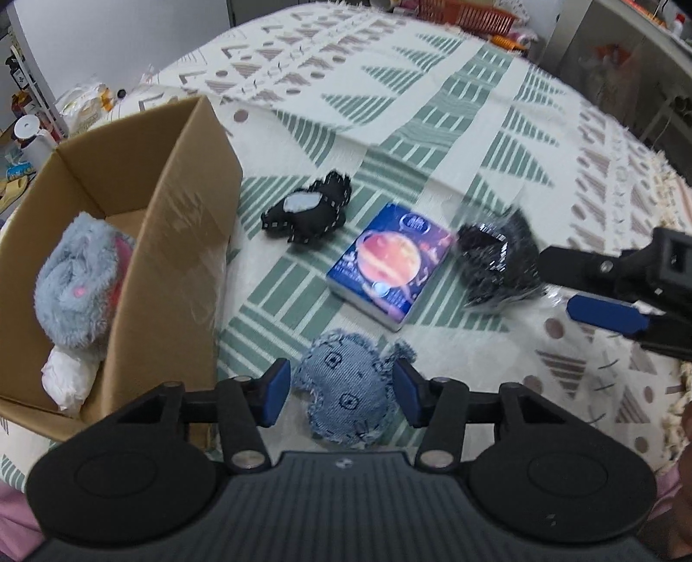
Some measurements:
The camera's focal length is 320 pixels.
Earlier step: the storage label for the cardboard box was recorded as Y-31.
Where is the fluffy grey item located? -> The fluffy grey item is in the open cardboard box on the left.
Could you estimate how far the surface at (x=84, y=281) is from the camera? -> About 135 mm.
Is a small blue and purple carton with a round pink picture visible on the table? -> Yes, a small blue and purple carton with a round pink picture is visible on the table.
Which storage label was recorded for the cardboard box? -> The storage label recorded for the cardboard box was Y-31.
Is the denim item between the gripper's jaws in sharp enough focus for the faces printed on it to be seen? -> Yes, clear enough
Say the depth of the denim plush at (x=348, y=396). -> About 154 mm.
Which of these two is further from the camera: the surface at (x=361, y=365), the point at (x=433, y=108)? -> The point at (x=433, y=108).
